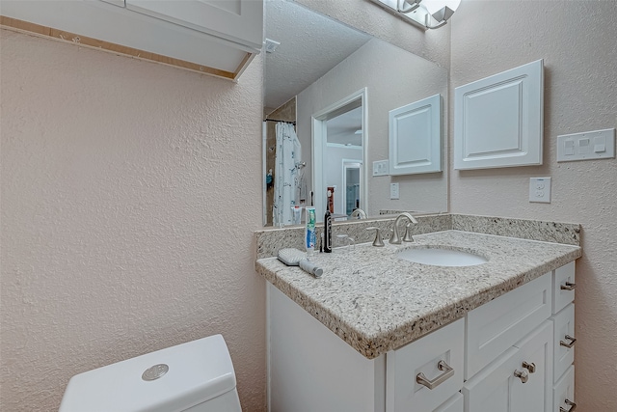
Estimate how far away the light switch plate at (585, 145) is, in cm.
102.9
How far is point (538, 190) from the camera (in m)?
1.165
